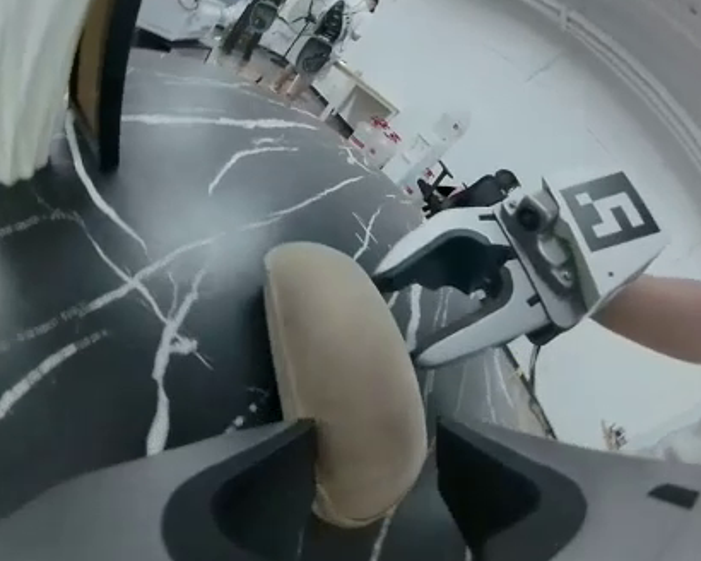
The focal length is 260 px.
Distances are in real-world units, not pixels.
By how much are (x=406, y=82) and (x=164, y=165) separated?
12.528ft

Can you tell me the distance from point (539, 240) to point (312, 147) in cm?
36.3

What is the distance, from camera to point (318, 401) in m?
0.098

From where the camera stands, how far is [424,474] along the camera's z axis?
0.529 ft

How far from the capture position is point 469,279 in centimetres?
21.3

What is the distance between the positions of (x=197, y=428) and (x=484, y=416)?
0.296m

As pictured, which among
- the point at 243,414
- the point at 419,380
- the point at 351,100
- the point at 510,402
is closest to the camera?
the point at 243,414

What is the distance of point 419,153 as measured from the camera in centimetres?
274.7

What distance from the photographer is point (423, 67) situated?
2746 mm

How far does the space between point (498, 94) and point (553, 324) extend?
3.394 metres

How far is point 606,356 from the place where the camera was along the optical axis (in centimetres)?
195.8

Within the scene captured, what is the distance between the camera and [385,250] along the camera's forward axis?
34.0 cm

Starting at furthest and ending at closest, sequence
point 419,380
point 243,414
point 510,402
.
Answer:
point 510,402 > point 419,380 > point 243,414

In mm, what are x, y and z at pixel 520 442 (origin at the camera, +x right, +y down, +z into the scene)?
(48, 46, 56)

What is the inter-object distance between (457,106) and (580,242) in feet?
11.091

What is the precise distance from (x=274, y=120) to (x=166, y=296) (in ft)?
1.159

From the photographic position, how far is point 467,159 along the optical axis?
8.528ft

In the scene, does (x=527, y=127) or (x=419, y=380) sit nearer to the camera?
(x=419, y=380)

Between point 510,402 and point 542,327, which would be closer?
point 542,327

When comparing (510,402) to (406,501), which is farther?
(510,402)

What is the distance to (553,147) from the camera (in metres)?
2.058

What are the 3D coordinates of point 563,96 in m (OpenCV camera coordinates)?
(2.201, -2.011, 1.894)

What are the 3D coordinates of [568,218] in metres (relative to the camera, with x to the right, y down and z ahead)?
(0.137, -0.042, 0.129)
